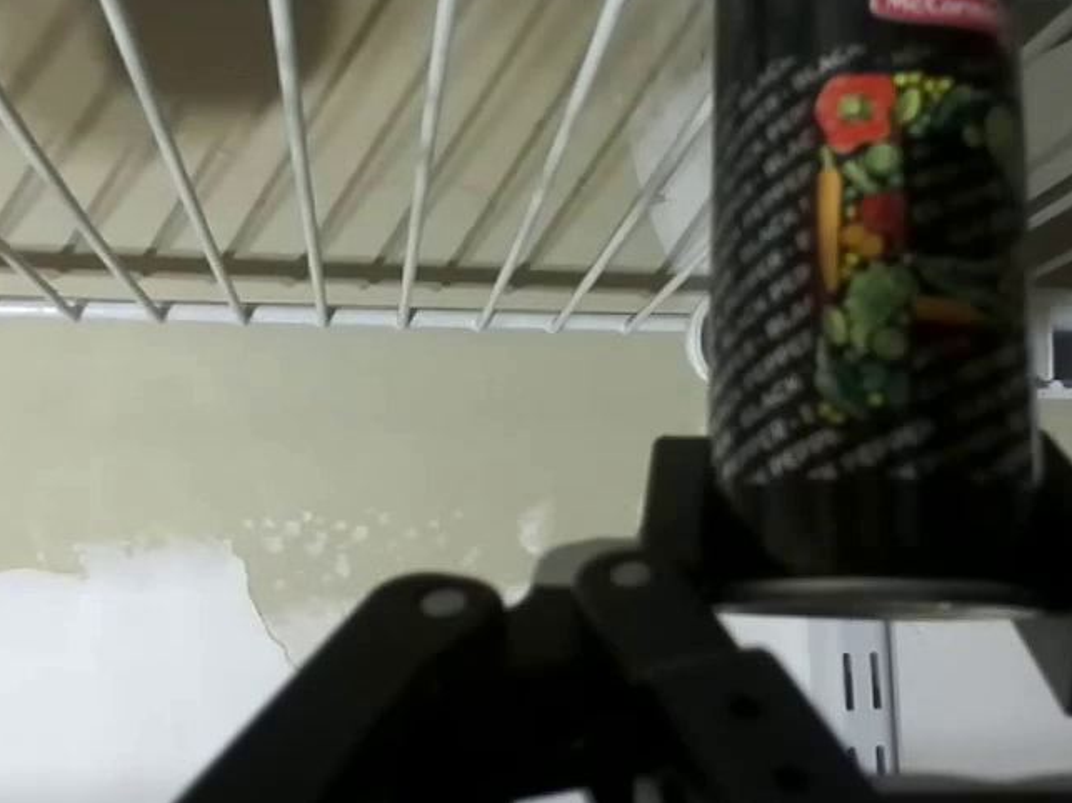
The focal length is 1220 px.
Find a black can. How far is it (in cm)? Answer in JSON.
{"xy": [871, 352], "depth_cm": 13.6}
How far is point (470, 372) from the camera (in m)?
0.428
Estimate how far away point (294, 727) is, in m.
0.101
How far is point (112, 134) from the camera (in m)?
0.278
